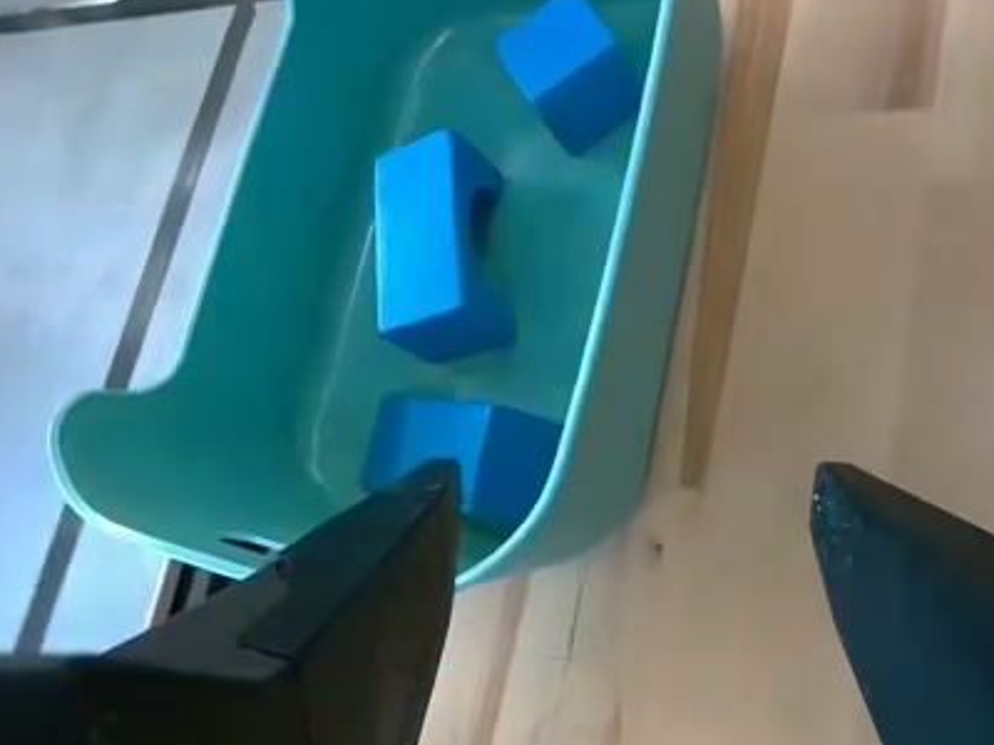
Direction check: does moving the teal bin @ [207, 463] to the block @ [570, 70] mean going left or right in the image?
right

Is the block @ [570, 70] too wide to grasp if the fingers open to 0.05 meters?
no

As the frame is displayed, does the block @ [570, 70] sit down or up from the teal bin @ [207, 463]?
up

